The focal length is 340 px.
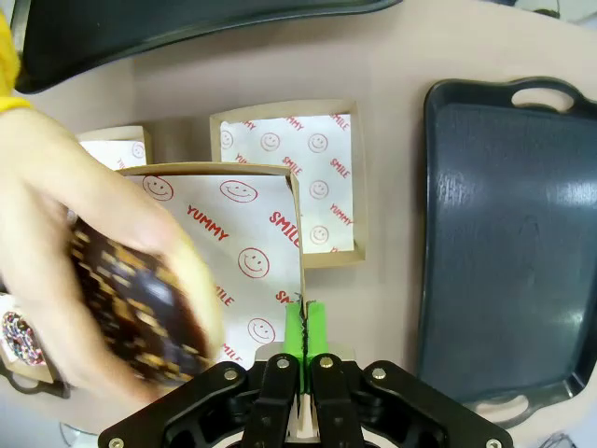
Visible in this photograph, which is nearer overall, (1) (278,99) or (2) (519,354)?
(1) (278,99)

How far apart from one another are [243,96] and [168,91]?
0.082 metres

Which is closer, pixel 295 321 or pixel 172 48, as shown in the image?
pixel 295 321

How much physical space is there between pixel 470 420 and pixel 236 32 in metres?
0.350

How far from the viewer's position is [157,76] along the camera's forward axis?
30.8 cm

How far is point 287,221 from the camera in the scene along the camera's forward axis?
0.153 metres

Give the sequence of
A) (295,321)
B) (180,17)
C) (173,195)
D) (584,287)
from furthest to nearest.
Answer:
(584,287) → (180,17) → (173,195) → (295,321)

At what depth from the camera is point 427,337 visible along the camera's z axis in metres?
0.340

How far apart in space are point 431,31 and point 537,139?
0.157 metres

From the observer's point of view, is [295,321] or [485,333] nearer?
[295,321]

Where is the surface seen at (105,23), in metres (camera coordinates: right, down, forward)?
(-0.217, -0.233, 0.284)

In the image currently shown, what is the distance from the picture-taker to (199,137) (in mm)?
320

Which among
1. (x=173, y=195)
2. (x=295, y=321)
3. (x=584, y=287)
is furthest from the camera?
(x=584, y=287)

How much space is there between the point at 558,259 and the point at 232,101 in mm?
396

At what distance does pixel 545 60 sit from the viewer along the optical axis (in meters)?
0.268

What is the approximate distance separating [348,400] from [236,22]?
12.33 inches

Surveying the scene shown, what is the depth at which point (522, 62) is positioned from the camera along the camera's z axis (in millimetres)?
273

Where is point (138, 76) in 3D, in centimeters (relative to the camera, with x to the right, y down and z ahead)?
(-17.3, -16.7, 30.9)

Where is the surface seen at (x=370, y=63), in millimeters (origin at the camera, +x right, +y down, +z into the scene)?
(68, -161, 291)

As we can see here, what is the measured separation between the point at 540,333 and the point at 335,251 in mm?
284

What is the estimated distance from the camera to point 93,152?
0.328 meters

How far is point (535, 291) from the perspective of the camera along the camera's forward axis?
319 millimetres

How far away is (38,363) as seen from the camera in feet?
1.221
